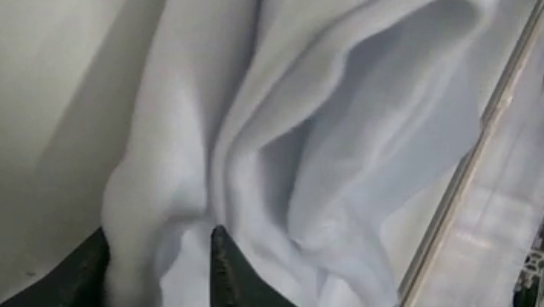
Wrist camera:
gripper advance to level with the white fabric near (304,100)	1.5 cm
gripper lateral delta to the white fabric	right by 3.3 cm
